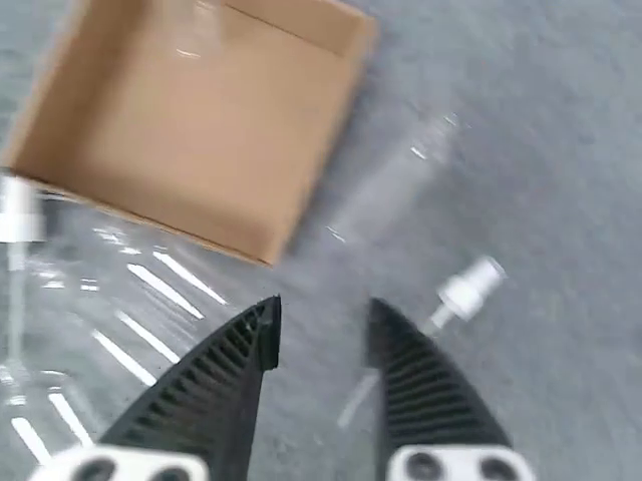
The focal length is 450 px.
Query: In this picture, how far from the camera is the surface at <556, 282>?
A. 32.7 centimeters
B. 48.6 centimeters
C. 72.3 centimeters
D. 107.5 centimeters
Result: A. 32.7 centimeters
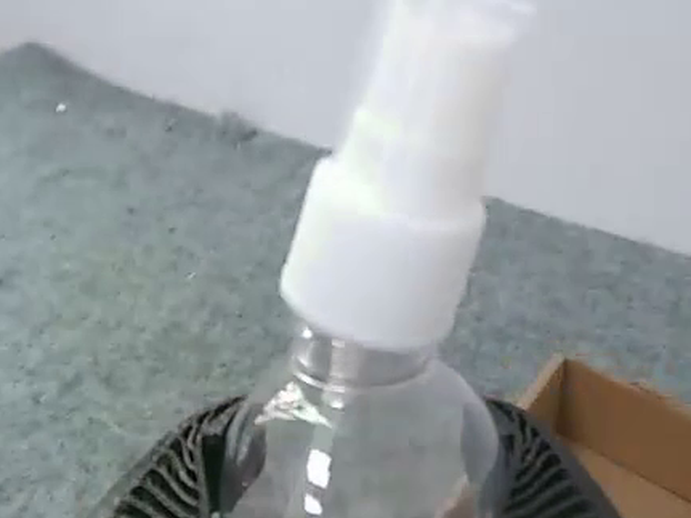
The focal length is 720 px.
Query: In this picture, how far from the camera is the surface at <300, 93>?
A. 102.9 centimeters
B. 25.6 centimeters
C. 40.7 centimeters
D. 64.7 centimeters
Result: D. 64.7 centimeters
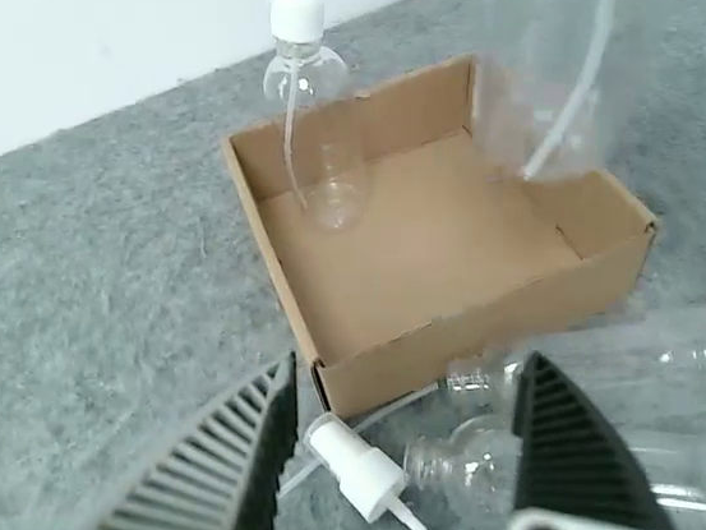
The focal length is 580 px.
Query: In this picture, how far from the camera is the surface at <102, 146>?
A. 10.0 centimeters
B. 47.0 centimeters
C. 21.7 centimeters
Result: B. 47.0 centimeters
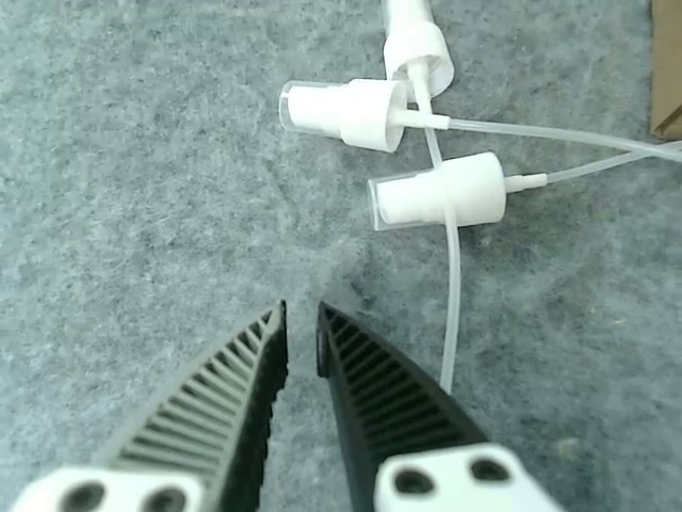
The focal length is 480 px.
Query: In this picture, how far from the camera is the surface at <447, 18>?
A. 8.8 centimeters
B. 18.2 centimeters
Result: B. 18.2 centimeters
